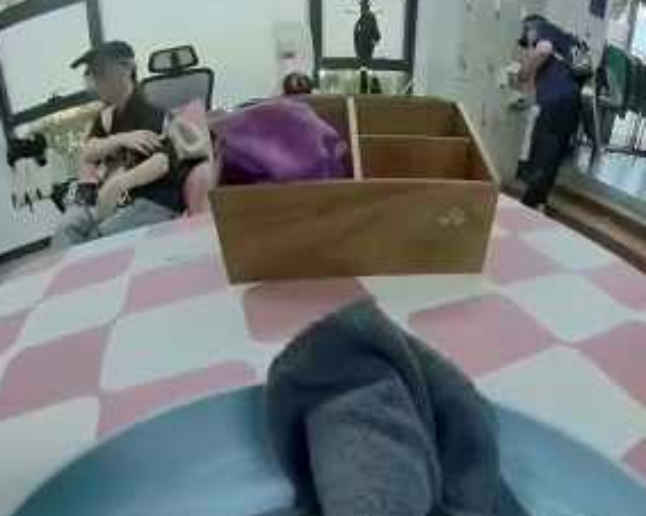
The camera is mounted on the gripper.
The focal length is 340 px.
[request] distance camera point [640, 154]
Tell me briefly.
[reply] Point [640, 154] sits about 405.6 cm away.
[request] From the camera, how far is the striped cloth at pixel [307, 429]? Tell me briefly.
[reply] I can't see the striped cloth here.
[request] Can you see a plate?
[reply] yes
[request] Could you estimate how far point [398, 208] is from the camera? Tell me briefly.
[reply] Estimated at 23.1 cm.
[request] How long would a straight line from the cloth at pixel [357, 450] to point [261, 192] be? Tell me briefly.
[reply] Somewhere around 18.1 cm.
